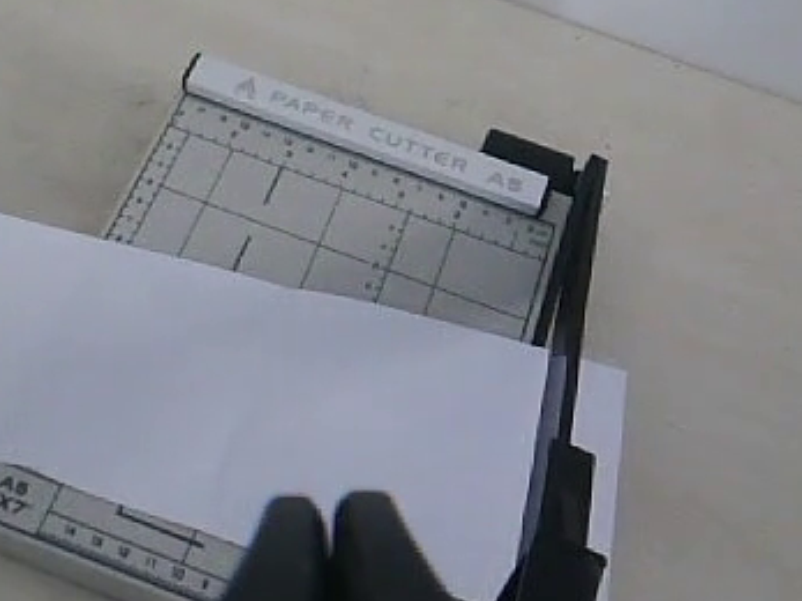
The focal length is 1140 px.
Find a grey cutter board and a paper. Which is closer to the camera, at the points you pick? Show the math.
Grey cutter board: pixel (255, 197), depth ≈ 48.0 cm
Paper: pixel (183, 389), depth ≈ 43.1 cm
Compare the depths: 43.1 < 48.0
Closer: paper
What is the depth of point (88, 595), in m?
0.425
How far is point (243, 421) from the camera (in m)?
0.428
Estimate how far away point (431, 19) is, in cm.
59.4
